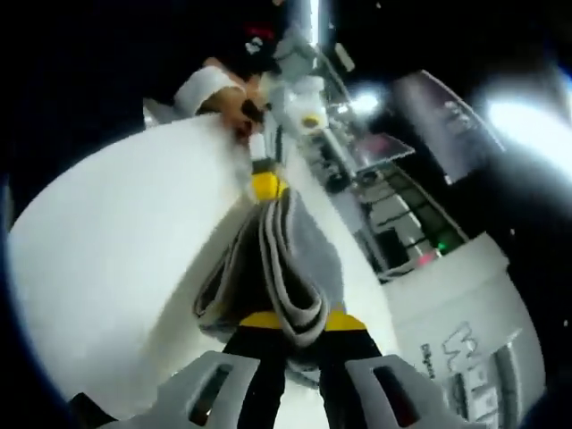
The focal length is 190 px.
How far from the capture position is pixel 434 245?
301.9 centimetres

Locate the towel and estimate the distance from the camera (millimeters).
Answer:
[286, 259], 124 millimeters

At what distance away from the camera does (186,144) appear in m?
0.18

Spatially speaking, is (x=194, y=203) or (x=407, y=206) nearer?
(x=194, y=203)

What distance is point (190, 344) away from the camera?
0.10m

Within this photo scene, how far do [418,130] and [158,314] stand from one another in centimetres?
86.0

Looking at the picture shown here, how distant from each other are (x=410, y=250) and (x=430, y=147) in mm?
3431

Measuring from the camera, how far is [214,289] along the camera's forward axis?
0.445 feet

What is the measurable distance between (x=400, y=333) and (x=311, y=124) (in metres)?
2.80

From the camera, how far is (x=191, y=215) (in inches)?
6.23

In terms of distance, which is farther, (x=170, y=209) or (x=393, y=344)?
(x=393, y=344)

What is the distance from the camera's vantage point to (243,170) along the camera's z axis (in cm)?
28.1

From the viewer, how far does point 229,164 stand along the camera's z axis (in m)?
0.25

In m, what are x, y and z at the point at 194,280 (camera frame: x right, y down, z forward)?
(-0.083, 0.048, 0.132)

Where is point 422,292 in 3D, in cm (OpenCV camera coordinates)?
(182.0, 104.3, 217.6)

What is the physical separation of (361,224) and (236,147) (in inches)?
88.00

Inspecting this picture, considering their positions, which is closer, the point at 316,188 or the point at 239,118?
the point at 239,118

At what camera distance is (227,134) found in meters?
0.28
